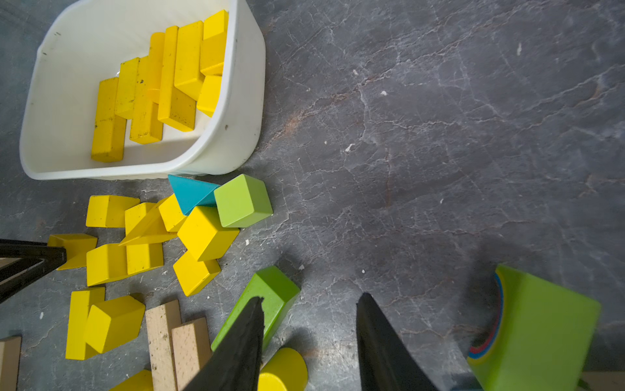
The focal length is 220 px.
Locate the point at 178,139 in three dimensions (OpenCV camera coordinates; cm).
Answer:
(-13.7, -4.9, 23.3)

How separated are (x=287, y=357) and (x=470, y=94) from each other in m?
0.214

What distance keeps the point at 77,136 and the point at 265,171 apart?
9.06 inches

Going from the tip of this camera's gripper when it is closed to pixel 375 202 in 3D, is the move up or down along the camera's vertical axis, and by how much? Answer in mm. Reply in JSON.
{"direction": "up", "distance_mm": 42}

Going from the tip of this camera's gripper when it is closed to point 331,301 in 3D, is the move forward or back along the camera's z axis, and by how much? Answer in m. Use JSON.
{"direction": "forward", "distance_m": 0.066}

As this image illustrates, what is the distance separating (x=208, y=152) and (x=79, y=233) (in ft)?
0.844

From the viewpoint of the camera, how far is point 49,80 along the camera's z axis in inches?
8.90

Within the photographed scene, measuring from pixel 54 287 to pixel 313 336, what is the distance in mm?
332

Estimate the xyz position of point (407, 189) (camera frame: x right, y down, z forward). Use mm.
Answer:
(71, 0, 156)

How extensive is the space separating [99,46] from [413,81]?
0.333m

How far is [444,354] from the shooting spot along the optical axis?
135 millimetres

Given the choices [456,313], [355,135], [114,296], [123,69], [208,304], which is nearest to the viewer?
[456,313]

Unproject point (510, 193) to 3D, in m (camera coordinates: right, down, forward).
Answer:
(0.127, 0.003, 0.136)

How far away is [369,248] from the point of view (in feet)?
0.518

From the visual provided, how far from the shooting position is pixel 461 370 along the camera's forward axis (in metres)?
0.131

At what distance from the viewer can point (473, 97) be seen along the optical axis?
0.151 m

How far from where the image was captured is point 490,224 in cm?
13.7

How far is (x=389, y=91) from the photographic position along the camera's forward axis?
0.170 metres

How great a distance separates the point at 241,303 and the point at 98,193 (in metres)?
0.252

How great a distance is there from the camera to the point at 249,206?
160 mm

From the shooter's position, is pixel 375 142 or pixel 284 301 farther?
pixel 375 142

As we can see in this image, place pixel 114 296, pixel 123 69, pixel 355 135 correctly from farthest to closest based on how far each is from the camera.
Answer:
pixel 123 69, pixel 114 296, pixel 355 135

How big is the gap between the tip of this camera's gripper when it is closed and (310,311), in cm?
7.8

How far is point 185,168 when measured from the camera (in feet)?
0.511

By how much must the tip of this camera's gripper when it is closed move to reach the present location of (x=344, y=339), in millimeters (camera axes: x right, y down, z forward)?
(26, 48, 59)

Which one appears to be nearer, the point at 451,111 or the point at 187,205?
the point at 451,111
